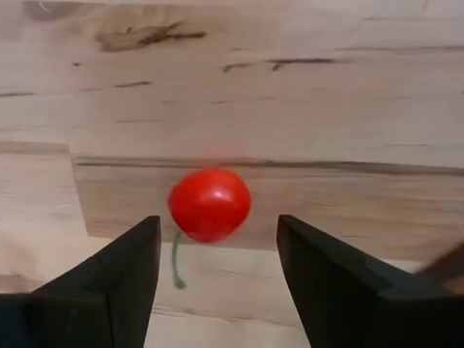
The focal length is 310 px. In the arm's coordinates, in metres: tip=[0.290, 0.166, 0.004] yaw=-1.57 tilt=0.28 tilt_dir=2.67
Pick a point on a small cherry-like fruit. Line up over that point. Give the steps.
Small cherry-like fruit: at (208, 204)
Going straight down, the gripper lands at: (223, 227)
Offset right in the image ≈ -0.005 m
Offset up in the image ≈ 0.012 m
Image right, in the arm's axes = (cos(yaw), sin(yaw)) = (cos(-1.57), sin(-1.57)) = (0.001, -1.000)
Image up, in the arm's axes = (-sin(yaw), cos(yaw)) = (1.000, 0.001)
Move = offset right × image right + offset up × image up = -0.005 × (0.001, -1.000) + 0.012 × (1.000, 0.001) = (0.012, 0.005) m
New position = tip + move = (0.290, 0.166) + (0.012, 0.005) = (0.302, 0.171) m
Length of the move = √(0.012² + 0.005²) = 0.013 m
Lined up before moving (within 0.02 m)? 0.013 < 0.02, so yes
